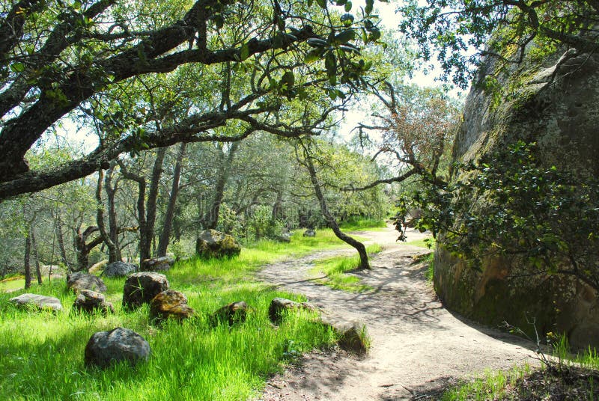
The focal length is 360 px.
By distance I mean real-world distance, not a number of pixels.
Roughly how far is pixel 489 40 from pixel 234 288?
7.79m

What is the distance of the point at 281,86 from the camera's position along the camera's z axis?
2326 millimetres

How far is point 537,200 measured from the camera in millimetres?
3119

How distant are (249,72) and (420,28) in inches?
241

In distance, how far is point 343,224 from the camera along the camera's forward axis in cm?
3609

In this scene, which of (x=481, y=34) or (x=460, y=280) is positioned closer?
(x=481, y=34)

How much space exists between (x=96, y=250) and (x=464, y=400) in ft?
126

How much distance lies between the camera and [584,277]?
3.30 meters

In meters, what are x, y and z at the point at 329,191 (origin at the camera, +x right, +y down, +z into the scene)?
(2.11, -0.65, 24.83)

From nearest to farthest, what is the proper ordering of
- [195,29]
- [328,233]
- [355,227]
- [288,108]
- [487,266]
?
[195,29]
[487,266]
[288,108]
[328,233]
[355,227]

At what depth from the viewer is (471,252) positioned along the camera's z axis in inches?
144

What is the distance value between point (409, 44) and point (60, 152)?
13055 millimetres

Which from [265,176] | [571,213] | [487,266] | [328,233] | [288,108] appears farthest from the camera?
[328,233]

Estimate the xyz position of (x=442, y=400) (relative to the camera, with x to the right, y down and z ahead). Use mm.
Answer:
(1329, 1857, 3311)

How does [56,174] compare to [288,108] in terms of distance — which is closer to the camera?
[56,174]

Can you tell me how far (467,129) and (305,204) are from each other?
1846cm

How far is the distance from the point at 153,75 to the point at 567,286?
951 centimetres

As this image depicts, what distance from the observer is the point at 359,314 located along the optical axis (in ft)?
23.7

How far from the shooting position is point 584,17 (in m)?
3.57

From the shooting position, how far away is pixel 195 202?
26.3m

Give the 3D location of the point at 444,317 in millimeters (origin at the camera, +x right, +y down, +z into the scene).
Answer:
(2842, 2299, 7004)

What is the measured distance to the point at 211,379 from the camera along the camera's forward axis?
3.40 m

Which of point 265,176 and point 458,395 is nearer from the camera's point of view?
point 458,395
